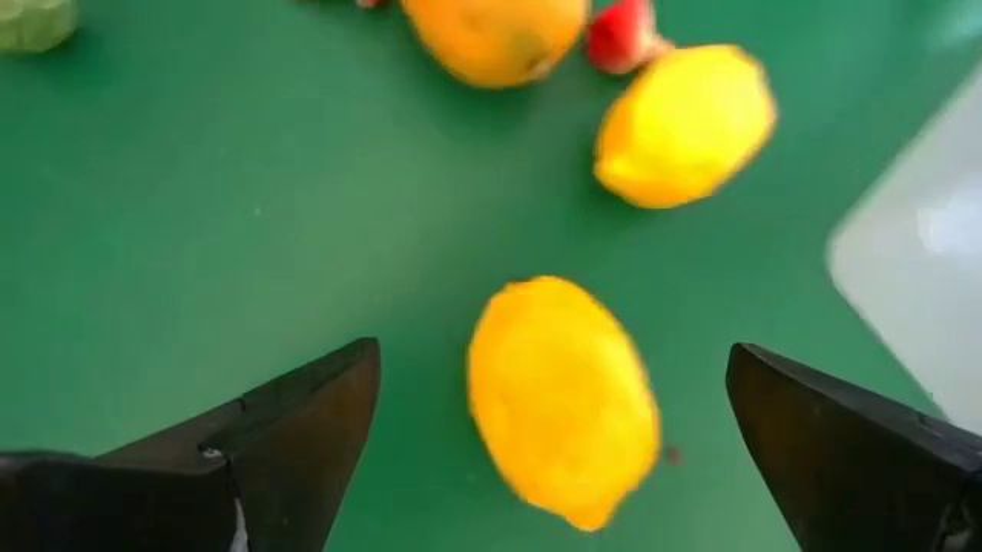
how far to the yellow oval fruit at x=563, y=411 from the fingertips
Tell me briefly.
Around 23 mm, I'd say.
